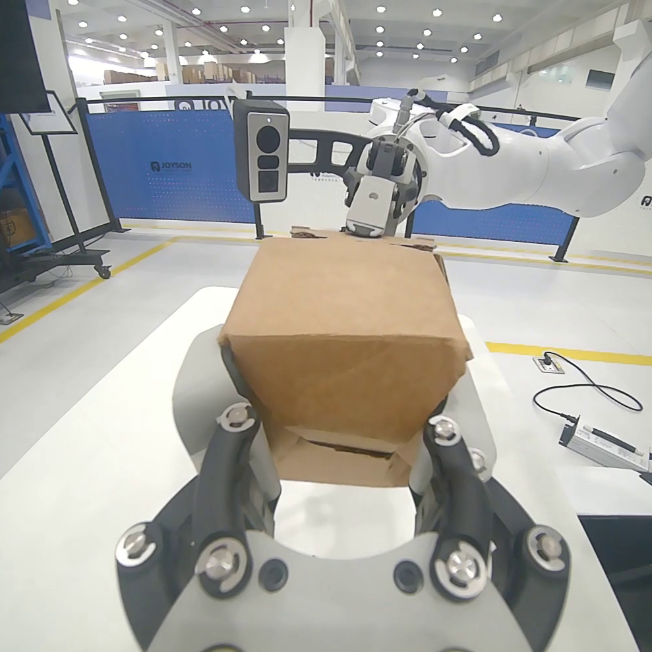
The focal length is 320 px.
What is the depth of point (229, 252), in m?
2.680
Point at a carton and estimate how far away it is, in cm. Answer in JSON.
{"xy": [342, 329], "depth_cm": 8.9}
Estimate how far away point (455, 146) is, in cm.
30.2
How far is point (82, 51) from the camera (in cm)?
306.0
